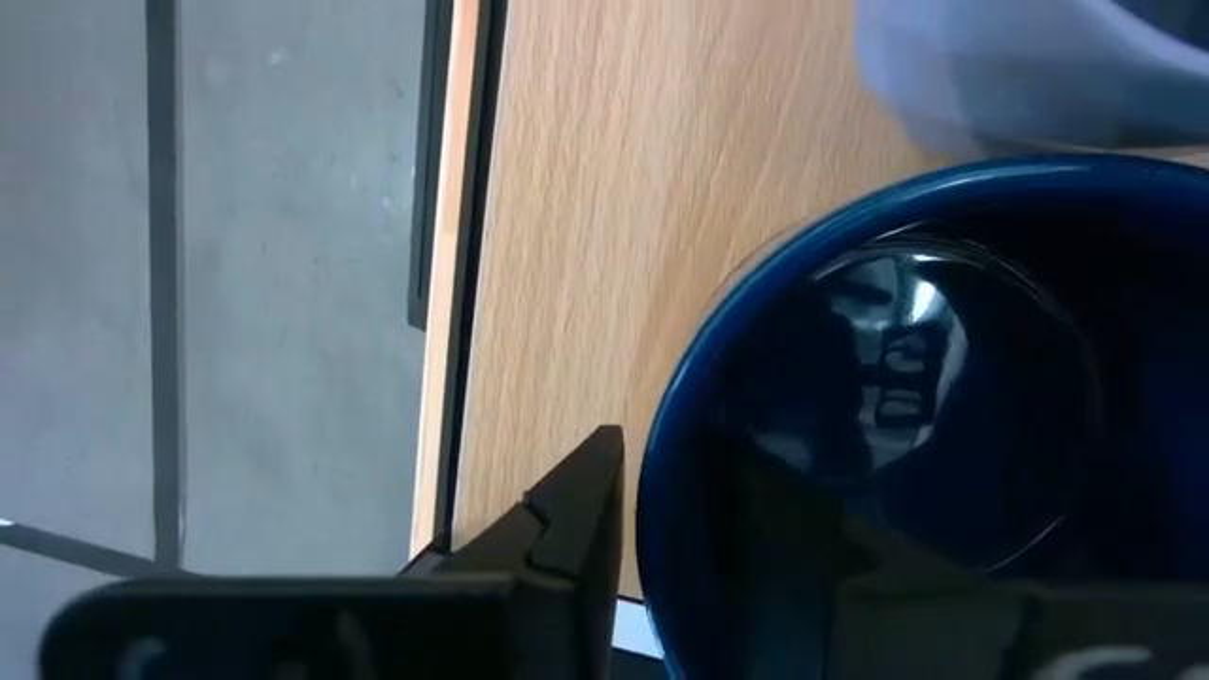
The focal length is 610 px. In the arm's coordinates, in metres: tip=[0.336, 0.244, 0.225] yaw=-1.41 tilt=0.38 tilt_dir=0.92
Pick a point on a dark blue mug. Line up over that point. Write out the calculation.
Dark blue mug: pixel (888, 399)
Going straight down, the gripper lands at: (667, 455)
Error right in the image ≈ 0.042 m
Error up in the image ≈ 0.005 m
Image right, in the arm's axes = (cos(yaw), sin(yaw)) = (cos(-1.41), sin(-1.41)) = (0.160, -0.987)
Image up, in the arm's axes = (-sin(yaw), cos(yaw)) = (0.987, 0.160)
Move = error right × image right + error up × image up = 0.042 × (0.160, -0.987) + 0.005 × (0.987, 0.160) = (0.012, -0.041) m
New position = tip + move = (0.336, 0.244) + (0.012, -0.041) = (0.348, 0.203) m
Length of the move = √(0.012² + (-0.041)²) = 0.043 m
Lined up before the move (within 0.02 m)? 0.043 ≥ 0.02, so no
